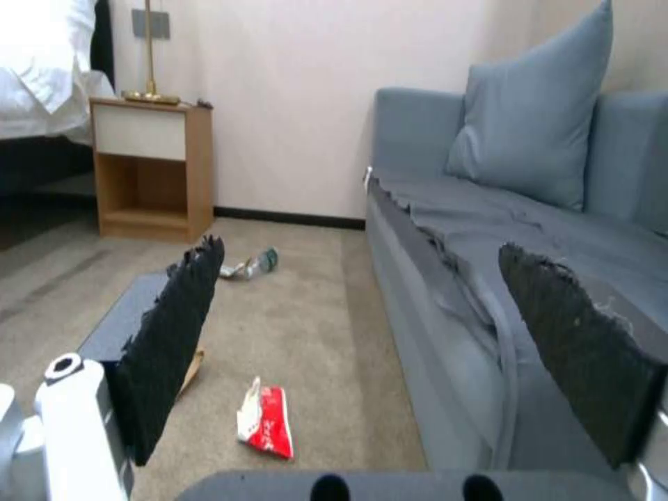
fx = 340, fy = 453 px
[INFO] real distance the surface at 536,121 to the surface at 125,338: 54.6 inches
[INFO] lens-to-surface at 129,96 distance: 55.1 inches
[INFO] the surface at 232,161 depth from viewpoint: 71.8 inches
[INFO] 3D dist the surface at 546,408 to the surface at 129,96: 63.8 inches
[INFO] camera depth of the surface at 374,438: 28.1 inches
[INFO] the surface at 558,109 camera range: 44.2 inches
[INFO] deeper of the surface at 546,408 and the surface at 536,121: the surface at 536,121
